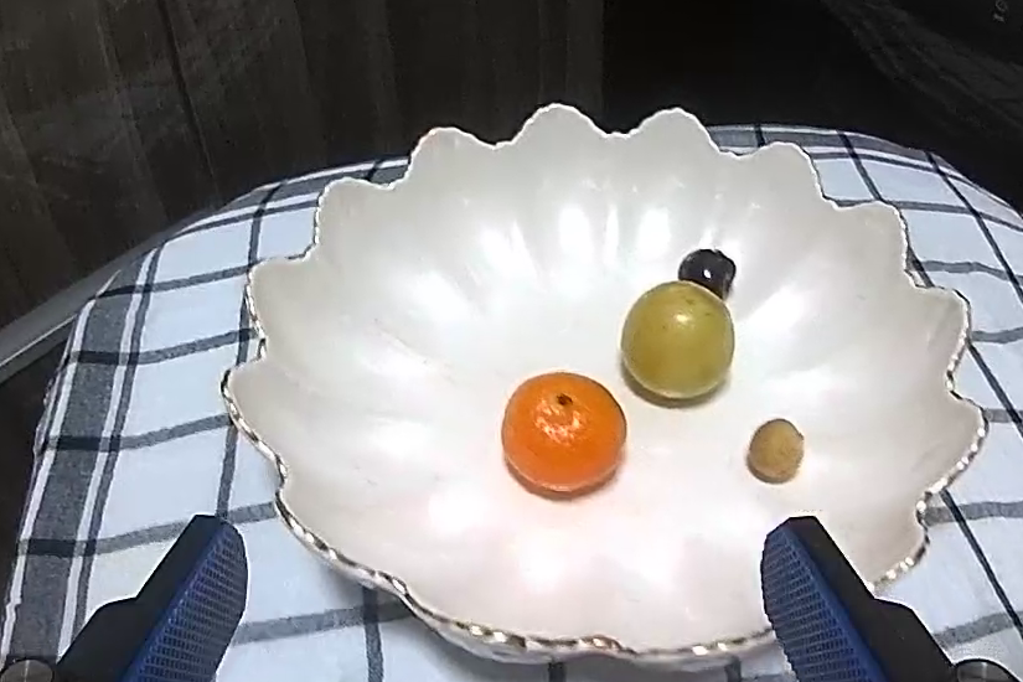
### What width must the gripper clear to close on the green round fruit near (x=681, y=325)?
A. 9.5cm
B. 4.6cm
B. 4.6cm

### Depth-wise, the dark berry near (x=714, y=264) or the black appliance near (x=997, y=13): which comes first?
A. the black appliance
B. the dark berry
B. the dark berry

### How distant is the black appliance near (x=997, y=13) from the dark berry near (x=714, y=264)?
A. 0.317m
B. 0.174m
A. 0.317m

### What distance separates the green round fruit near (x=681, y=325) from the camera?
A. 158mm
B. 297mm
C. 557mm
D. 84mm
B. 297mm

